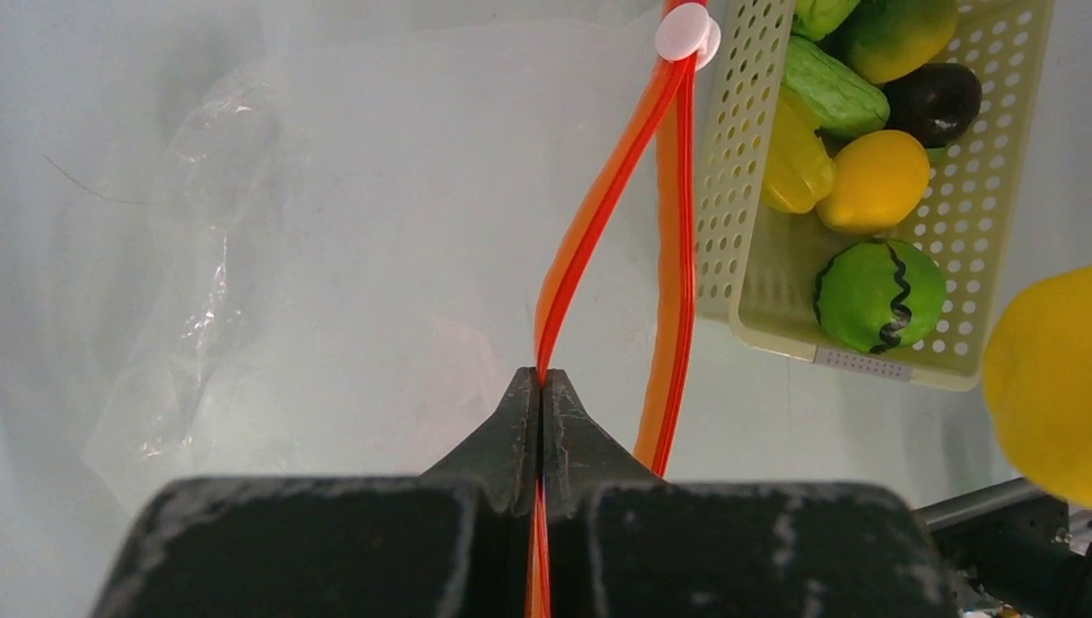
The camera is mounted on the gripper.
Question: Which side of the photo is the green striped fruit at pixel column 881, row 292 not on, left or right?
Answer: left

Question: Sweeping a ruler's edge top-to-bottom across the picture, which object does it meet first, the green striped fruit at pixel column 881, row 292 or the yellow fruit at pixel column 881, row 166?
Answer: the yellow fruit

